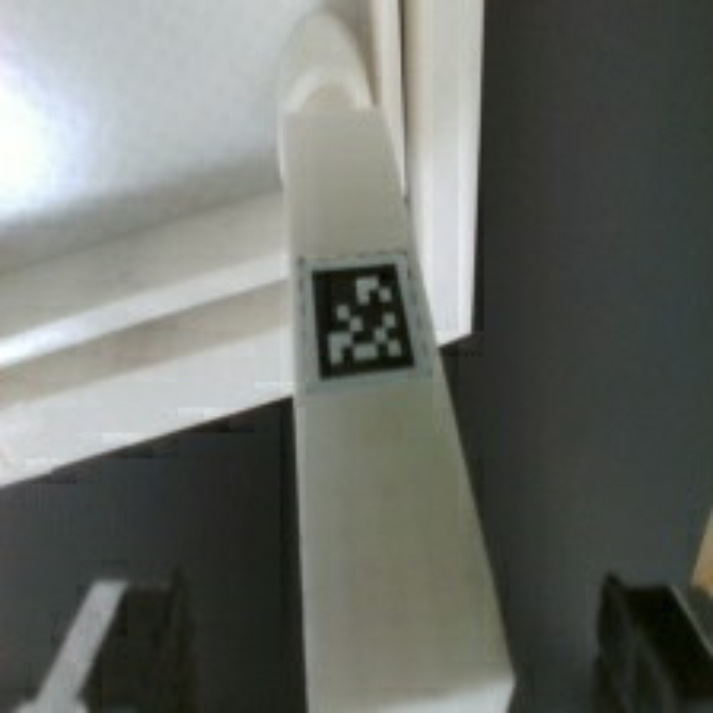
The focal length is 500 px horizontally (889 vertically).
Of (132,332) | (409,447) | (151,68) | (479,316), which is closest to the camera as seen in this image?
(409,447)

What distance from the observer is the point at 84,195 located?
7.42 inches

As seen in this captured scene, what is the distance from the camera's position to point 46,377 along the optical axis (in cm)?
19.9

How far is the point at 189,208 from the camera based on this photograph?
0.644 feet

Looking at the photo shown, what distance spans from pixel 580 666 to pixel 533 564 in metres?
0.099

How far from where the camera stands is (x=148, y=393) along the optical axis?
200mm

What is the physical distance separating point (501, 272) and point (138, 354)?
0.526 feet

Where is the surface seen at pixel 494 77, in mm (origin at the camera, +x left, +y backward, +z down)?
(-53, -201, -61)

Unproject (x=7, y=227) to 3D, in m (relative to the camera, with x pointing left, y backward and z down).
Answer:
(0.132, -0.188, -0.026)

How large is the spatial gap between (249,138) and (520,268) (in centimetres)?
12.9

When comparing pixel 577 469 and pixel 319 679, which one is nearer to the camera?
pixel 319 679

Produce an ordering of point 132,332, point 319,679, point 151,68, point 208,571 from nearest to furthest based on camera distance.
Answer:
point 319,679 → point 151,68 → point 132,332 → point 208,571

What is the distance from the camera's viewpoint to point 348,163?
14.8cm

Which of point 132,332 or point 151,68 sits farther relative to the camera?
point 132,332

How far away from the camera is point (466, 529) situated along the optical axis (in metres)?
0.095

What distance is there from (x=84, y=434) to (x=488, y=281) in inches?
7.05

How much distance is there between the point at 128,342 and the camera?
20.2cm

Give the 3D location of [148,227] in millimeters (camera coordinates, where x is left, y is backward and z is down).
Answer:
(83, -197, -27)

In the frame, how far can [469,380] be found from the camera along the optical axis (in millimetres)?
259

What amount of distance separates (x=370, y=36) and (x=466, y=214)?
51 millimetres

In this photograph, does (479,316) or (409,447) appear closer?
(409,447)

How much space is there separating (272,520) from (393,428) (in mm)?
184

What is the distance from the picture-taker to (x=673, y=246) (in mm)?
247
